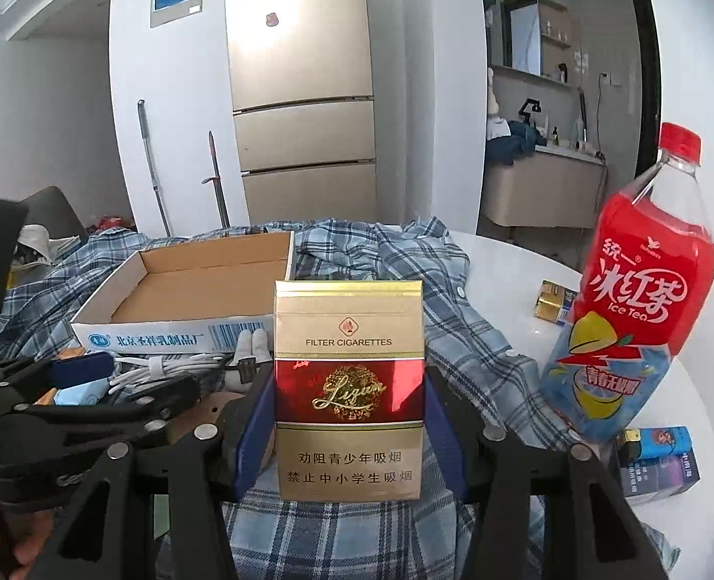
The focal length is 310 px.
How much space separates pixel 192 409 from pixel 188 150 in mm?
1721

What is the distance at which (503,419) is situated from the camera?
0.187 meters

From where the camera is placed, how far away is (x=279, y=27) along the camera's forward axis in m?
0.802

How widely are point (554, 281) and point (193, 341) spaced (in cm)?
43.2

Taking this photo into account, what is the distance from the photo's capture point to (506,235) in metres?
1.893

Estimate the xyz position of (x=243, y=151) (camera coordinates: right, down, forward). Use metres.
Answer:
(-0.430, -0.530, 1.057)

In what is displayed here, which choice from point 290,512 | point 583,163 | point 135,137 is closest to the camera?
point 290,512

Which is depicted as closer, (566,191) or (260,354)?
(260,354)

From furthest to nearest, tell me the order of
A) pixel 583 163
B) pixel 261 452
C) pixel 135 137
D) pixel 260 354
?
pixel 135 137 > pixel 583 163 > pixel 260 354 > pixel 261 452

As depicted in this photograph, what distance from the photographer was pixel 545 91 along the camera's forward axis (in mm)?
1363

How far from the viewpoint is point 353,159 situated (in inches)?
44.00

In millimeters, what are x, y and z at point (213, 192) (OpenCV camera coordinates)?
(-812, -558, 1592)

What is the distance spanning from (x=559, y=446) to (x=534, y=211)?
58.40 inches

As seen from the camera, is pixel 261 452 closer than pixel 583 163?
Yes

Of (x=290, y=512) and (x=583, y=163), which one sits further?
(x=583, y=163)

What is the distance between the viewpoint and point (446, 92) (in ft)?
3.453

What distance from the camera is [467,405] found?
0.089 meters

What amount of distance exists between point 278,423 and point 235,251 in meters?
0.339

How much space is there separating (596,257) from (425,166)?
131.0 centimetres

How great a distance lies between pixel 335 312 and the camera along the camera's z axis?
0.360 feet

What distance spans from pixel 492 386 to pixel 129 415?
232 mm

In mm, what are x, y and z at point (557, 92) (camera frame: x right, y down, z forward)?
(1257, -1222, 1357)

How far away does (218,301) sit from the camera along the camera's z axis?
0.333 metres
